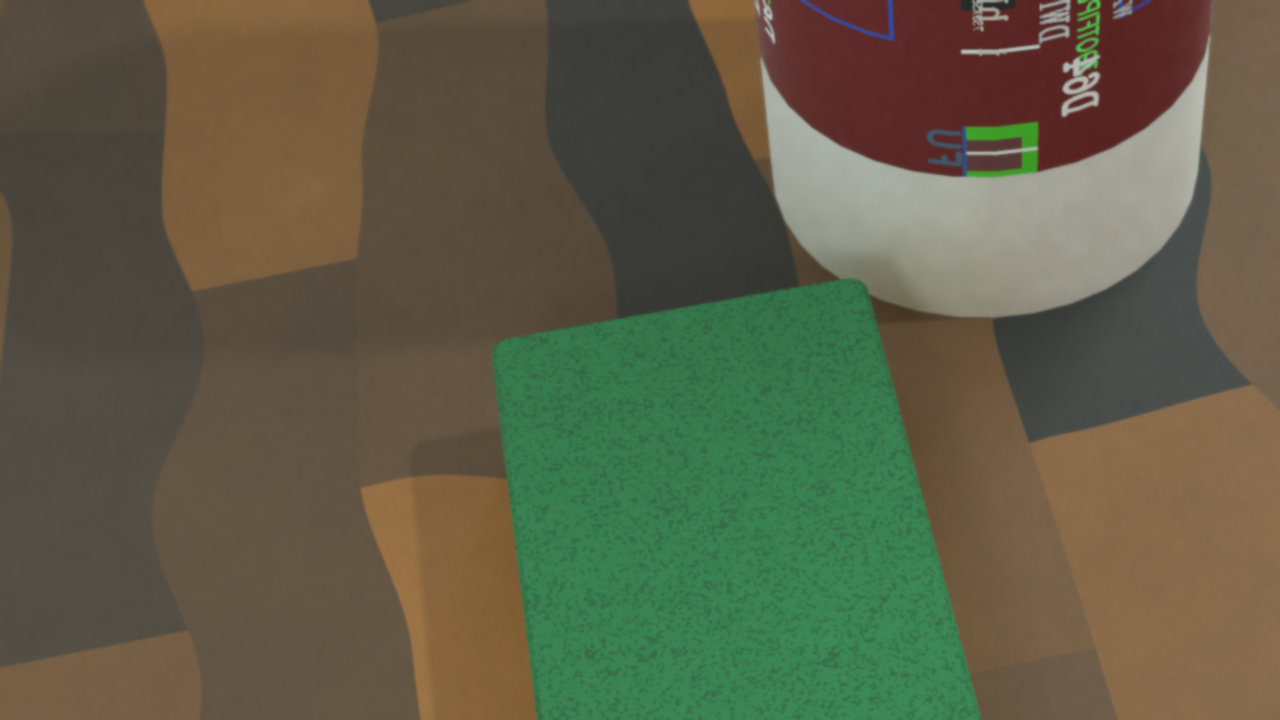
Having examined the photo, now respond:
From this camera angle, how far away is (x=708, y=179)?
1.671 feet

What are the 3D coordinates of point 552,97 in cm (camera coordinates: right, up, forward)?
(-1.9, 5.8, 53.1)

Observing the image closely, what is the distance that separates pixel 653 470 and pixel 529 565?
0.028m

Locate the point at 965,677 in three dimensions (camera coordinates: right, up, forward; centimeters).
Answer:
(5.3, -5.1, 39.0)

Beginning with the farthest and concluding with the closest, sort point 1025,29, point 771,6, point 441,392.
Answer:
point 441,392 → point 771,6 → point 1025,29

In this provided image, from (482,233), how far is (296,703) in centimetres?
11.6

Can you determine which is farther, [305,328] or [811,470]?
[305,328]

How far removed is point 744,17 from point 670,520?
0.162 metres

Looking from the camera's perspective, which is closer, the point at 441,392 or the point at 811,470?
the point at 811,470

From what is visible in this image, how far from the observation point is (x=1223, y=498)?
443 millimetres

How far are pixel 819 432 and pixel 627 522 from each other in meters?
0.038

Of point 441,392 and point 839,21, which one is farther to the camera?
point 441,392

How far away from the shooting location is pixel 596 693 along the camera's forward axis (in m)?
0.396

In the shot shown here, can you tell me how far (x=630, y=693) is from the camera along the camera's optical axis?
1.298ft

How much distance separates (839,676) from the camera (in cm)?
39.3

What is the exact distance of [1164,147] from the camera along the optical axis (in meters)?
0.459

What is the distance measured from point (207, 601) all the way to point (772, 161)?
0.145 metres

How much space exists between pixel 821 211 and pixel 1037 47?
6.9 cm

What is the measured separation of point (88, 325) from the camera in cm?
50.3

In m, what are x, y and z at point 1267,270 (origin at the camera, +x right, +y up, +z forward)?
(0.124, 0.018, 0.476)

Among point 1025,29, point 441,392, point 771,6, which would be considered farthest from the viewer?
point 441,392

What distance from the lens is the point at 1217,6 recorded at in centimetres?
52.5

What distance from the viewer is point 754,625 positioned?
401 mm
